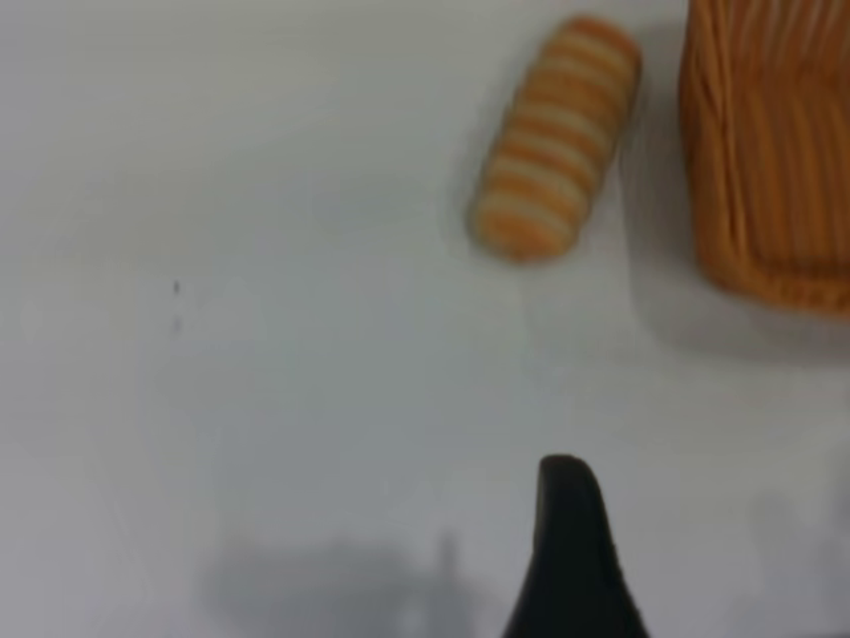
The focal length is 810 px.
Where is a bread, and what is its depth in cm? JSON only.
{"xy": [557, 140], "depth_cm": 44.1}
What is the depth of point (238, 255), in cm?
45.1
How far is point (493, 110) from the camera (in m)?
0.488
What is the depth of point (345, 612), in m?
0.408
